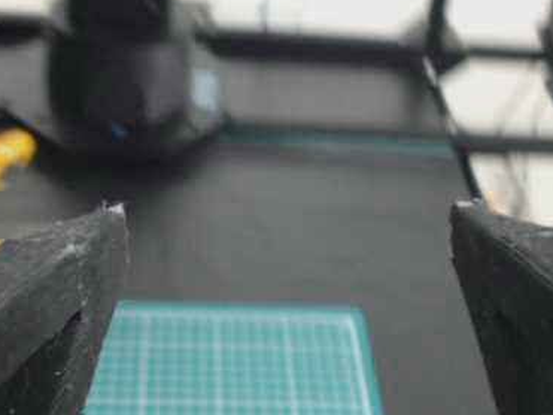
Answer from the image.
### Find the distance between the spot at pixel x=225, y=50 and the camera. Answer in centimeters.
100.1cm

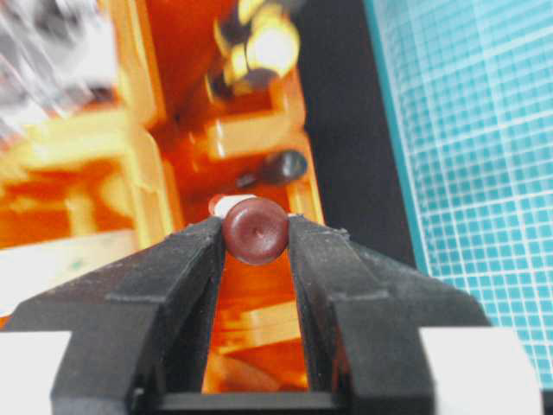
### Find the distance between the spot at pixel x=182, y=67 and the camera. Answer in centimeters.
42.0cm

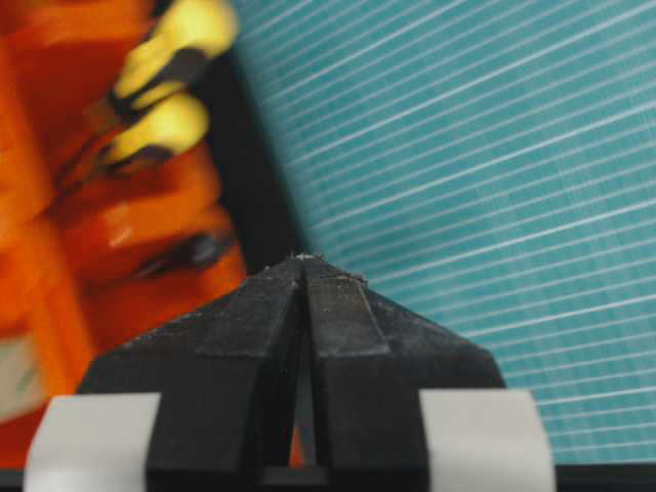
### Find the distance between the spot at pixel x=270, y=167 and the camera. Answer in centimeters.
50.4cm

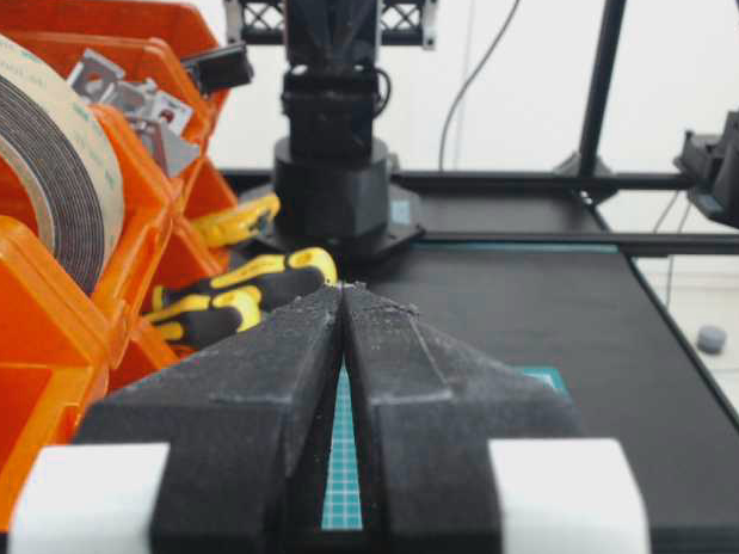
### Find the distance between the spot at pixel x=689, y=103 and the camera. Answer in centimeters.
201.0cm

